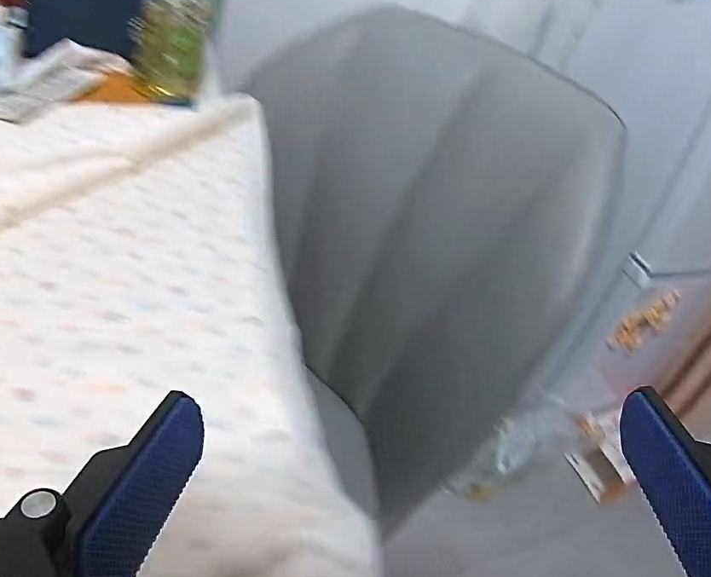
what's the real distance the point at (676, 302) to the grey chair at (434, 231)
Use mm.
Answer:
about 754 millimetres
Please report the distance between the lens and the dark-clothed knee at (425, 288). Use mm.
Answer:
not in view
